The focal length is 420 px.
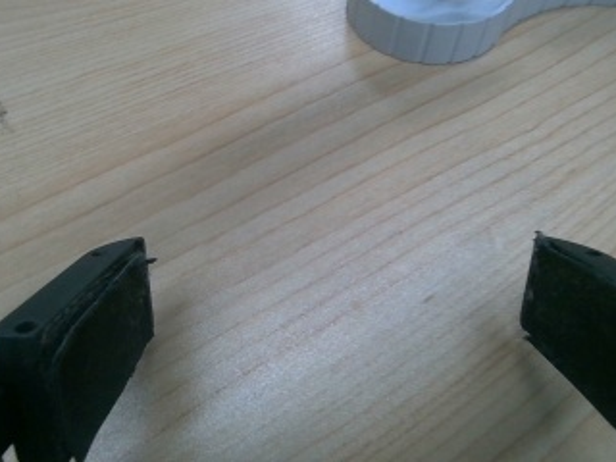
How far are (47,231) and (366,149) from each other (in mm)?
95

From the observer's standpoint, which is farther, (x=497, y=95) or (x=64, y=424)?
(x=497, y=95)

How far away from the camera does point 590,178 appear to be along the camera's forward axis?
0.12m

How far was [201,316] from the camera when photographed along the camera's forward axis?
103mm

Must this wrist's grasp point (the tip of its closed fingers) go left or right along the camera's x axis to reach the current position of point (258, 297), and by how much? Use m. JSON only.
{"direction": "left", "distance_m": 0.017}

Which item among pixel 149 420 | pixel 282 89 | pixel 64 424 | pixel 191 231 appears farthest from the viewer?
pixel 282 89

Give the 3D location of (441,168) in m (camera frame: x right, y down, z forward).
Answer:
(0.040, -0.019, 0.126)

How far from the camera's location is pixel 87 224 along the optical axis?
0.11 metres

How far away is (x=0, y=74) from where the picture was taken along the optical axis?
141 millimetres

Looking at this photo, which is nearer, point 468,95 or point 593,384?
point 593,384

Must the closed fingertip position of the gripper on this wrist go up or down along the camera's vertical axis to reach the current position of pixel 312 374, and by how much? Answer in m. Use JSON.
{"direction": "down", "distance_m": 0.026}

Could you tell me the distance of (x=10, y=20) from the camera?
15.4cm

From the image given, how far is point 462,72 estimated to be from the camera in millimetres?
145

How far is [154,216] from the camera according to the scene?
11.6 centimetres

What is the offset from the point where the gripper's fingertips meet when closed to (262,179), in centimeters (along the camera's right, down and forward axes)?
(-1.8, -2.3, 0.9)

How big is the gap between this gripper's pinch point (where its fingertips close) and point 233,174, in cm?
3.7

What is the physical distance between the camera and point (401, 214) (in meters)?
0.12

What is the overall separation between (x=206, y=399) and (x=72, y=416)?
0.04m

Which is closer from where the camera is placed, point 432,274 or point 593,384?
point 593,384

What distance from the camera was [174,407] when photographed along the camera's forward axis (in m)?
0.09

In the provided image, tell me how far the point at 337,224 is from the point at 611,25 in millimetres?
134

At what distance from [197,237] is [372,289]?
0.05 m

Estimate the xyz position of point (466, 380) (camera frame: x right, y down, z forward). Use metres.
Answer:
(0.037, 0.034, 0.098)

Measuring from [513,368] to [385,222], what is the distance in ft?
0.15

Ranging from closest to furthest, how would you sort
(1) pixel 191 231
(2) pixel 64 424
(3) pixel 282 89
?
1. (2) pixel 64 424
2. (1) pixel 191 231
3. (3) pixel 282 89

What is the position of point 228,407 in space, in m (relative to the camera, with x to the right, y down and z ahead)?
(-0.018, 0.040, 0.093)
